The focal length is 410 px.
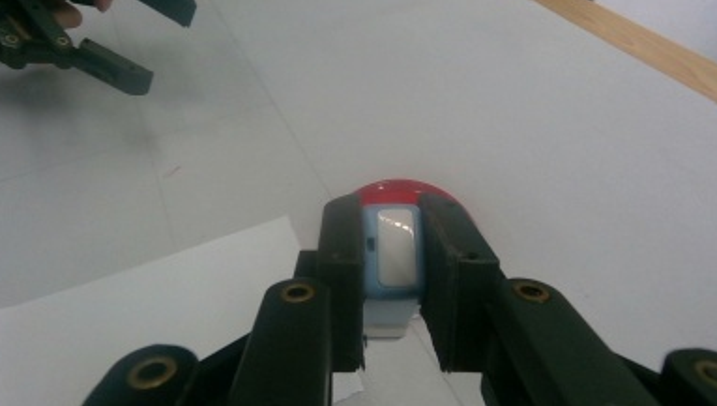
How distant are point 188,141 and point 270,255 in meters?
0.115

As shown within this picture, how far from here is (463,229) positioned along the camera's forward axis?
0.086 metres

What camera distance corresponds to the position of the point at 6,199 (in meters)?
0.241

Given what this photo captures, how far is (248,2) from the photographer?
402 millimetres

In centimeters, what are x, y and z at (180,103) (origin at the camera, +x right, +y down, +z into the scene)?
(-13.3, -7.4, 30.1)

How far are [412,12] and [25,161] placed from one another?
1.124ft

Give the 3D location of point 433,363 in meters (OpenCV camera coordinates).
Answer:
(0.033, 0.072, 0.181)

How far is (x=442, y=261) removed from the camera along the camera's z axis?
8.0 centimetres

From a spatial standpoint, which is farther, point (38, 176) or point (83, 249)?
point (38, 176)

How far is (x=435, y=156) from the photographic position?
268 millimetres

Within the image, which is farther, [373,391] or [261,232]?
[261,232]

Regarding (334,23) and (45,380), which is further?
(334,23)

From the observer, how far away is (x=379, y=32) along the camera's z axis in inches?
14.58

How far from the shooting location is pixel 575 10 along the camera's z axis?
0.437m

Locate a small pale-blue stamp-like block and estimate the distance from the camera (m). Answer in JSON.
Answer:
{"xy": [390, 262], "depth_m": 0.091}

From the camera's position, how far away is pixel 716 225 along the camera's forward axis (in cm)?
23.2

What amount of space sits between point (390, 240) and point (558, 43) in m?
0.350

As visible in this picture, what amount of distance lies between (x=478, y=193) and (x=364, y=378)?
12.9cm
